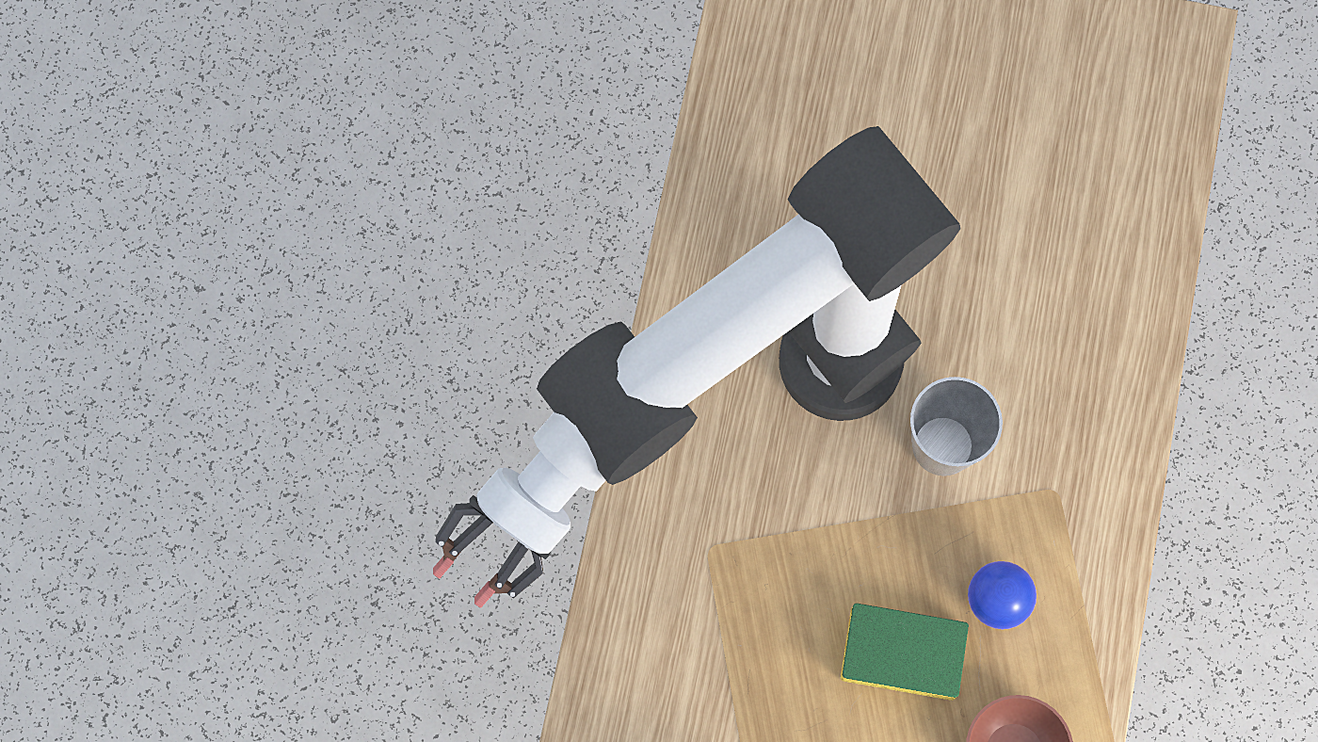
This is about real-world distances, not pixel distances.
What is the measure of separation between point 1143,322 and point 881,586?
39.1 cm

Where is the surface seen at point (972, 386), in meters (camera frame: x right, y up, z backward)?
(0.307, -0.015, -2.128)

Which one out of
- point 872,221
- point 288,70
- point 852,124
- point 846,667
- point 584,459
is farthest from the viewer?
point 288,70

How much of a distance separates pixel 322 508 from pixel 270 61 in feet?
2.086

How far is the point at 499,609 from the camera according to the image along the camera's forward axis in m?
2.802

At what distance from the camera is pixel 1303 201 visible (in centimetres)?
294.4

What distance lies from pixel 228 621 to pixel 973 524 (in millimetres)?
1078

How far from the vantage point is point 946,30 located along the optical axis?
7.651 ft

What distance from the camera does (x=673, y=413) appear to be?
6.061 ft

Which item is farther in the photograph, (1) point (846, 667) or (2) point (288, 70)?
(2) point (288, 70)

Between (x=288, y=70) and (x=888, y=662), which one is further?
(x=288, y=70)

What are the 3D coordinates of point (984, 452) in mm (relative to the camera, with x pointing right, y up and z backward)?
(318, -80, -2123)

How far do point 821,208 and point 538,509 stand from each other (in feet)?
1.227

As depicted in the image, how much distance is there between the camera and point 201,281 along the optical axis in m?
2.919

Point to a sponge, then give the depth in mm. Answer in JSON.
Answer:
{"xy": [905, 652], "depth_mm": 2128}

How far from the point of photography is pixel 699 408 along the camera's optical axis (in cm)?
222.4

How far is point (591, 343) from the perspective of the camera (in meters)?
1.855

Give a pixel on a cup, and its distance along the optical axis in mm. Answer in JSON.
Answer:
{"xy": [954, 425], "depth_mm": 2215}

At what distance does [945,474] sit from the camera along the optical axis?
2.185 meters
